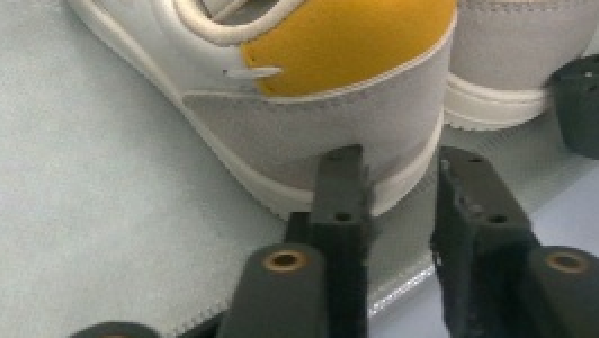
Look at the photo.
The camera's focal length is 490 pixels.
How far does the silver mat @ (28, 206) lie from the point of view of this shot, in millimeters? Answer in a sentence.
The range from the camera to the silver mat @ (28, 206) is 140 millimeters.
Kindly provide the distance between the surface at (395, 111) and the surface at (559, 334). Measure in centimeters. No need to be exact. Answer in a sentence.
The surface at (395, 111) and the surface at (559, 334) sit about 5 centimeters from each other.
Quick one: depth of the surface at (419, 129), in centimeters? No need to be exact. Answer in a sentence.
The z-distance from the camera to the surface at (419, 129) is 10 centimeters.
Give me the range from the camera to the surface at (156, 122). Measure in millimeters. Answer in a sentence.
The depth of the surface at (156, 122) is 154 millimeters.
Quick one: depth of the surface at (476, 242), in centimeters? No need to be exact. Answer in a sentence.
From the lens, the surface at (476, 242) is about 7 centimeters away.
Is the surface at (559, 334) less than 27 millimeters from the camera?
no
